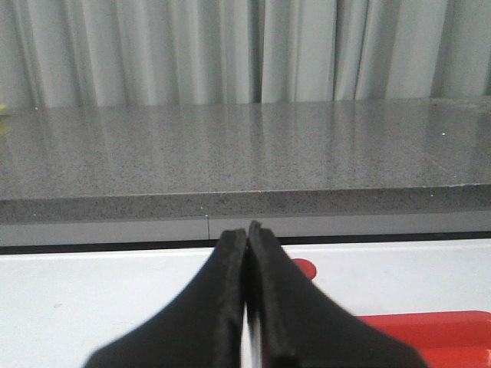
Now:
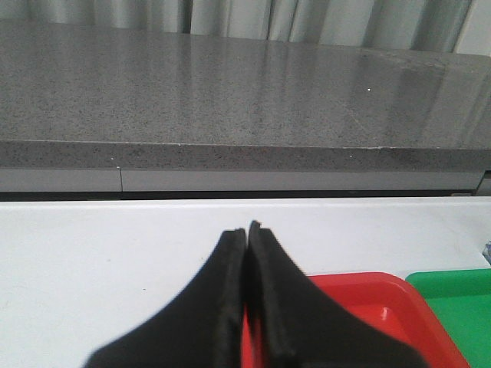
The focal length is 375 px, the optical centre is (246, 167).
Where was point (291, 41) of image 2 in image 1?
[357, 99]
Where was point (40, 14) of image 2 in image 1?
[135, 100]
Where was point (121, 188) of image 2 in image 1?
[208, 236]
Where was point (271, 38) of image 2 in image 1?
[337, 99]
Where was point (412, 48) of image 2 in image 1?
[485, 94]
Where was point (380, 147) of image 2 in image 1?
[462, 184]
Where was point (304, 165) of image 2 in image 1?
[383, 207]
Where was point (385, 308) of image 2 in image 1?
[489, 350]
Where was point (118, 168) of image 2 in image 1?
[206, 216]
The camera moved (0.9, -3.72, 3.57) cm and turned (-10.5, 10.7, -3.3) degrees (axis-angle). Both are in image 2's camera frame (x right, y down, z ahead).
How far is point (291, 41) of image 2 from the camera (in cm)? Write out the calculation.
Match in image 1: (357, 99)
Lens distortion: small
Without the rotation = (357, 99) rotated by (10.5, -10.7, 3.3) degrees = (293, 33)
Shift in y = 33 - 41 = -8 px, too small to triangulate
Depth by eye ≈ 118.5 cm
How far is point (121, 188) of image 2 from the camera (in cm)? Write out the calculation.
Match in image 1: (208, 236)
Lens distortion: small
Without the rotation = (208, 236) rotated by (10.5, -10.7, 3.3) degrees = (134, 163)
Shift in y = 163 - 188 = -25 px
Pixels from centre = 163 - 167 = -4 px
Depth = (focal length × move down - pixels from centre × move ahead) / shift = (375 × (-3.72) - (-4) × 3.57) / (-25) = (-1395 - (-14.28)) / (-25) = -1380.72 / (-25) = 55.2 cm
